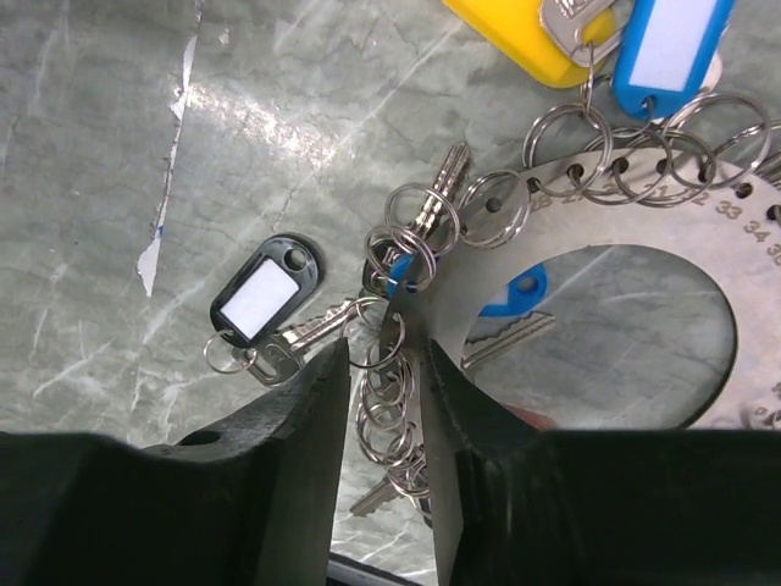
If a detector's box slid from the yellow-headed key near (x=508, y=23) onto the blue key near (x=671, y=36) by mistake, did it slide left or right?
a. left
b. right
b
If this photo were printed on thin paper and held up to a light, would the blue key near (x=671, y=36) look to the right or left of the yellow-headed key near (x=508, y=23) when seen from the back?
a. left
b. right
a
Which thirds line could the bare silver key near (x=565, y=18) reach without crossing the centre of the frame: right or left?
a. left
b. right
b
